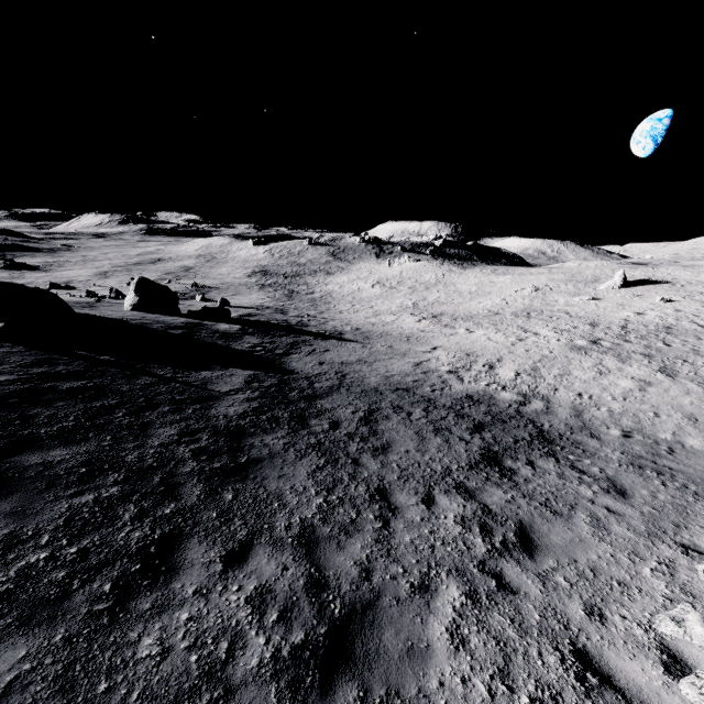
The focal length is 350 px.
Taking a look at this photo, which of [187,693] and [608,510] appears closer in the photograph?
[187,693]

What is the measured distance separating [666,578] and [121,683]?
25.6 ft

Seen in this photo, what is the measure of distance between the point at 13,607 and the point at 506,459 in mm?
10405

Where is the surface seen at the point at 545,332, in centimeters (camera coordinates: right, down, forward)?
(1554, -155, 2833)

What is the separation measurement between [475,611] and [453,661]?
0.91 meters

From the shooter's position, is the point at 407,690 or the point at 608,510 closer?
the point at 407,690

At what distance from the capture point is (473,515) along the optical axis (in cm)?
729

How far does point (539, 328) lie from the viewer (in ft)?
98.5

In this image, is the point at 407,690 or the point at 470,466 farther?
the point at 470,466

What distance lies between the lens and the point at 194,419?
371 inches

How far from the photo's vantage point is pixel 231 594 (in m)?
4.62

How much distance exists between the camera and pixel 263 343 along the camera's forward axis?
66.4 feet

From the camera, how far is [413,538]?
6383 mm

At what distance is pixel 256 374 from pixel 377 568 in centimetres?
1023

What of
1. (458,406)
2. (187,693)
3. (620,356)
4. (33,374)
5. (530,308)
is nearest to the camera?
(187,693)

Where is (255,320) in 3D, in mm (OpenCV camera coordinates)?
(-7938, -2586, 29031)

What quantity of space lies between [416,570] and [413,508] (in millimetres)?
1724

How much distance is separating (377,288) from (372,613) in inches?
2566

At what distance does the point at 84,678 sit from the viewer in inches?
135

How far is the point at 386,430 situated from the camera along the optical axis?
1109cm

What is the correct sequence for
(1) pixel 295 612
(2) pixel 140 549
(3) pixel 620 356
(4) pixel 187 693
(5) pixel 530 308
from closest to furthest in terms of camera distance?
(4) pixel 187 693 → (1) pixel 295 612 → (2) pixel 140 549 → (3) pixel 620 356 → (5) pixel 530 308

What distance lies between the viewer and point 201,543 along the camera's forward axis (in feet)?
17.6

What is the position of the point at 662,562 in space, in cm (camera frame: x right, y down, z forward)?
(548, 371, 621)
